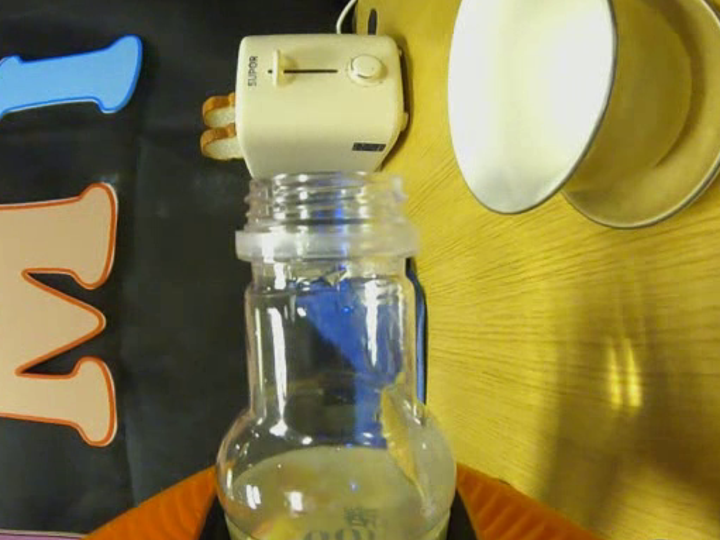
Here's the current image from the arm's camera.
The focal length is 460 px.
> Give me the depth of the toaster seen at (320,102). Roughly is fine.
35cm.
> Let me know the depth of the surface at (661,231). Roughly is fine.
13cm.
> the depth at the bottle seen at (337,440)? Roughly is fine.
9cm.
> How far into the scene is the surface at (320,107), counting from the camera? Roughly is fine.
35cm.
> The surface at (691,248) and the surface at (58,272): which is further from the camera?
The surface at (58,272).
